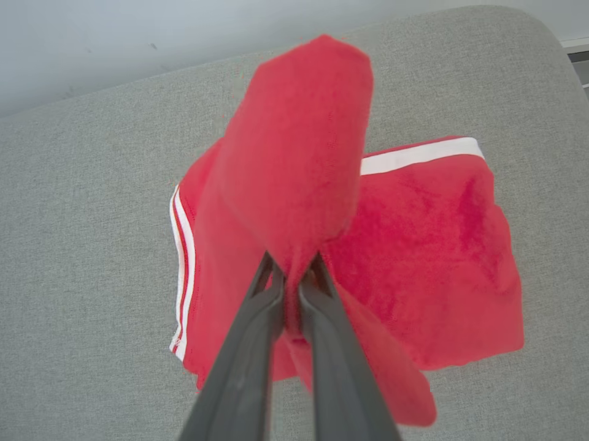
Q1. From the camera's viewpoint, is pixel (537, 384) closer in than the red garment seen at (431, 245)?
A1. No.

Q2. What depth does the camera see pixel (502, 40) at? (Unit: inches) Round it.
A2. ~11 inches.

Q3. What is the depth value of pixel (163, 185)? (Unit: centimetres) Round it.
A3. ~28 centimetres.

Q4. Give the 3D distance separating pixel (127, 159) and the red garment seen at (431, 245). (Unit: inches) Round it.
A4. ~11 inches.

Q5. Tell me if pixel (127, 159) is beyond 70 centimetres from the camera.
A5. No.

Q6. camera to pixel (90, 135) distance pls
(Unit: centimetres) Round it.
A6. ~30 centimetres.

